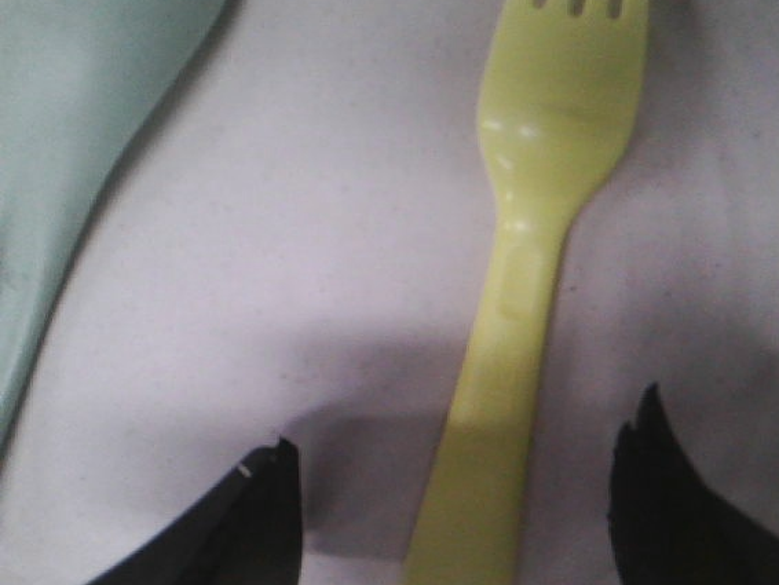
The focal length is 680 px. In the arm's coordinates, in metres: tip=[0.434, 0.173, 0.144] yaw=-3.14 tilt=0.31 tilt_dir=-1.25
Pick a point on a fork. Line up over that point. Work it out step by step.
Fork: pixel (560, 88)
Spot straight below the gripper: (457, 480)
Error right in the image ≈ 0.019 m
Error up in the image ≈ 0.068 m
Image right, in the arm's axes = (cos(yaw), sin(yaw)) = (cos(-3.14), sin(-3.14)) = (-1.000, -0.002)
Image up, in the arm's axes = (-sin(yaw), cos(yaw)) = (0.002, -1.000)
Move = error right × image right + error up × image up = 0.019 × (-1.000, -0.002) + 0.068 × (0.002, -1.000) = (-0.019, -0.068) m
Goal = tip + move = (0.434, 0.173) + (-0.019, -0.068) = (0.415, 0.105) m
Length of the move = √((-0.019)² + (-0.068)²) = 0.071 m
Lined up before moving (within 0.02 m)? 0.071 ≥ 0.02, so no
